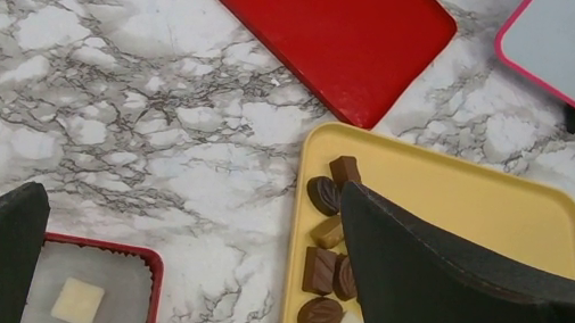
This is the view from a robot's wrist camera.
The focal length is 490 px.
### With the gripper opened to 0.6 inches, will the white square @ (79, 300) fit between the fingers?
No

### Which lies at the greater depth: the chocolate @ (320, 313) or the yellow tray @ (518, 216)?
yellow tray

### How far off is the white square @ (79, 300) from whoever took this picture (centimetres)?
32.7

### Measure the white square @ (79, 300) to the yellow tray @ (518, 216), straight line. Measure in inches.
16.3

